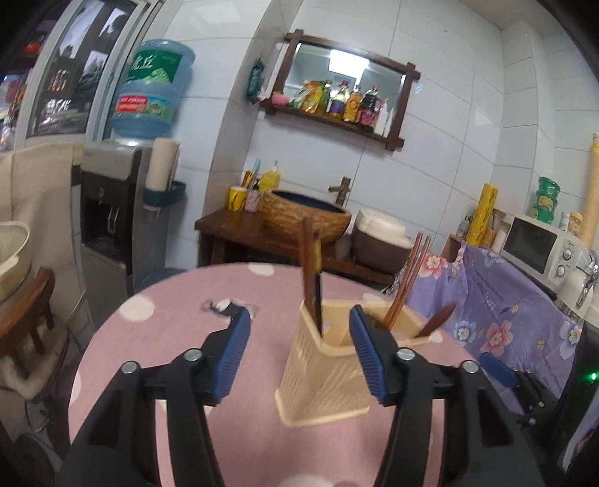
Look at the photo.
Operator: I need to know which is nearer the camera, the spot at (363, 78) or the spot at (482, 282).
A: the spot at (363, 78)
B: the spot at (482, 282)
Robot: B
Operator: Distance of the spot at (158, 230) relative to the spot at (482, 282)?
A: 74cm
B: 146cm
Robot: B
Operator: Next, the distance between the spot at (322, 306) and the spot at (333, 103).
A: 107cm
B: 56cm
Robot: A
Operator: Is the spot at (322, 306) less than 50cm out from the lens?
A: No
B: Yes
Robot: B
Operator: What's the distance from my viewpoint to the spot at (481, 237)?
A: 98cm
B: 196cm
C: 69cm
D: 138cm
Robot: A
